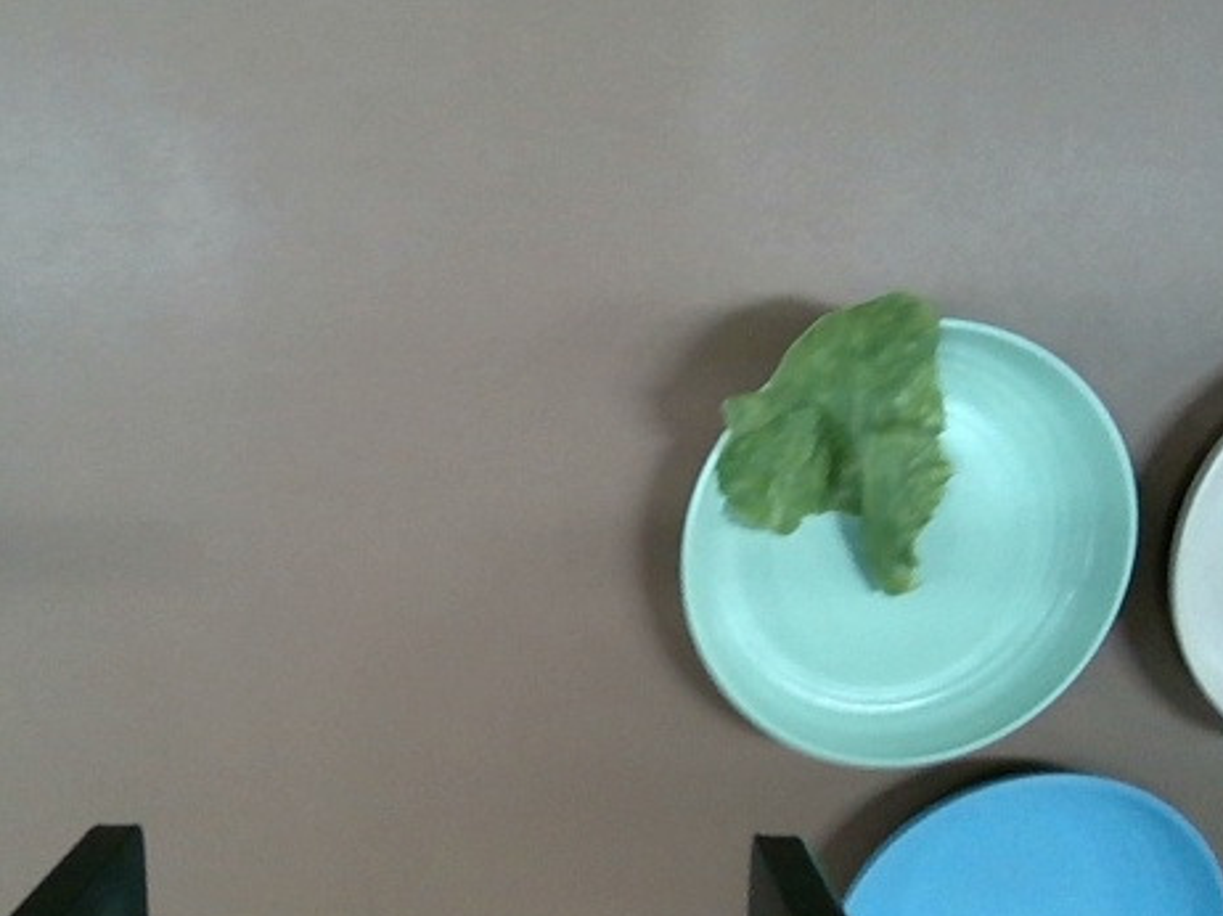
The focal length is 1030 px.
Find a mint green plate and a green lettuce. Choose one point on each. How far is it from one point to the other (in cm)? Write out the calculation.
Mint green plate: pixel (861, 676), depth ≈ 46.5 cm
Green lettuce: pixel (843, 424), depth ≈ 42.5 cm
Difference across the image ≈ 11.3 cm
Depth difference = 46.5 - 42.5 = 4.0 cm
Straight-line distance = √(difference across the image² + depth difference²) = √(11.3² + 4.0²) = 12.0 cm
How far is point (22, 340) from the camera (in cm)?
42.4
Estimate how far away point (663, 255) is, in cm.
42.9
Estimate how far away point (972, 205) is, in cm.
43.0
